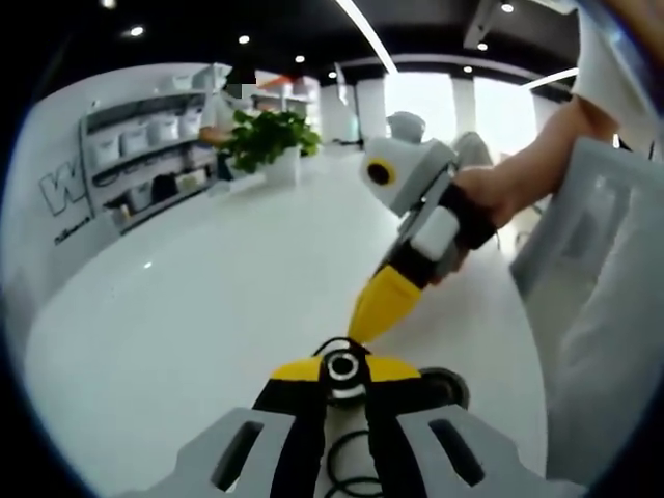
depth of the potted plant seen at column 271, row 140
Report lengths in cm. Roughly is fine. Just the number.

62

Is the spot at column 298, row 79 in front of the yellow wedge seen at column 364, row 327, as seen from the camera? (yes/no)

no

please estimate depth for the spot at column 300, row 244
Report lengths in cm. Roughly is fine. Just the number.

31

From the camera's point of view, is the spot at column 226, row 232 more than 19 cm away? (yes/no)

yes

The spot at column 196, row 169 or the spot at column 470, row 384, which one's closer?

spot at column 470, row 384

